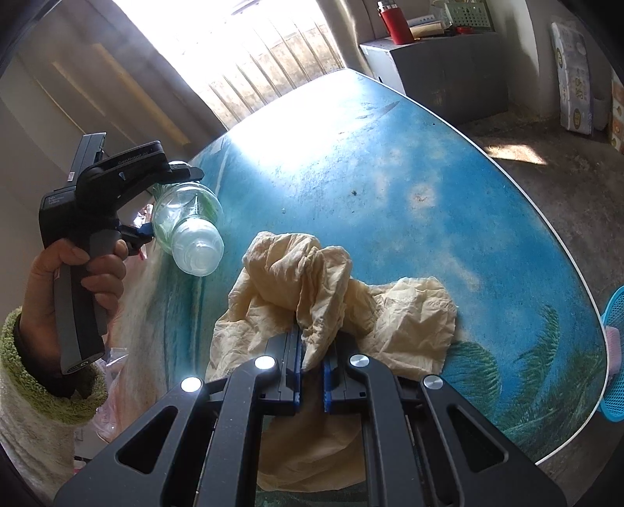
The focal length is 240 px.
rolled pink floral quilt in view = no
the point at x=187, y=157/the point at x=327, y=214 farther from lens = the point at x=187, y=157
